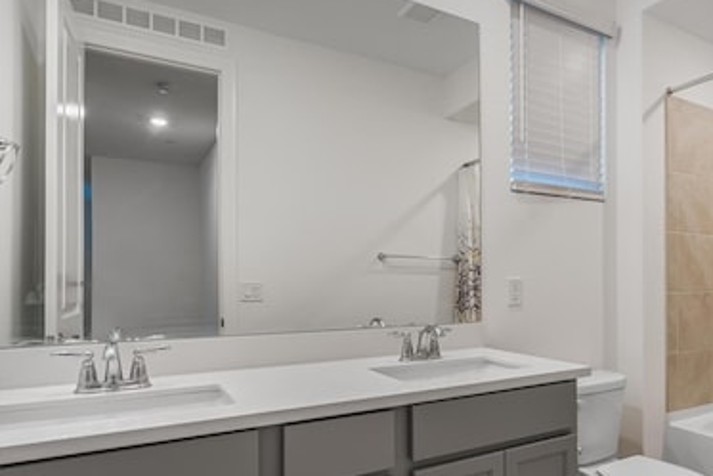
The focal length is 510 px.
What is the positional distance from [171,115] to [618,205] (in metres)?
1.94

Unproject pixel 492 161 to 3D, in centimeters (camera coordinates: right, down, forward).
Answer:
(58, -32, 208)

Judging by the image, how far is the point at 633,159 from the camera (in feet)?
7.51

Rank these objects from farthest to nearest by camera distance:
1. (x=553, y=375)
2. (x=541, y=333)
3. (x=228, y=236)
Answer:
(x=541, y=333), (x=228, y=236), (x=553, y=375)

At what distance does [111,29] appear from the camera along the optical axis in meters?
1.66

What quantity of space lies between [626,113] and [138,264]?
2166mm

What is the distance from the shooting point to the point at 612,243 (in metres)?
2.34

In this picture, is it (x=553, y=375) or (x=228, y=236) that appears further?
(x=228, y=236)

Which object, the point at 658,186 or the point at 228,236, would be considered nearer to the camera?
the point at 228,236

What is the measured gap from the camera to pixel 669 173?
2.29 m

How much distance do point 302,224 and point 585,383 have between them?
129 centimetres

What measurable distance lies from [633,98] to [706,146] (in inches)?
21.8

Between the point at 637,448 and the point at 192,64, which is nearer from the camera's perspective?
the point at 192,64

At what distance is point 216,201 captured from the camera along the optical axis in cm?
171

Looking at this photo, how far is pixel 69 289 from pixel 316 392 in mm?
781

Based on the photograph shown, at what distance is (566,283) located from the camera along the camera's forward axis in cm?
219

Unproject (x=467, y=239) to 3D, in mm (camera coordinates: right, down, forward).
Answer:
(452, 9, 1996)

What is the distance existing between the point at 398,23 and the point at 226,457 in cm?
160

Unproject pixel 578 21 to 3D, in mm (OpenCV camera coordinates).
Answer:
(1040, -1004, 2297)

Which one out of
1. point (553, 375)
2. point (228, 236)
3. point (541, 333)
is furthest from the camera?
point (541, 333)

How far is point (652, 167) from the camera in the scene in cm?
227

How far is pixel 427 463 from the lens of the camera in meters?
1.25
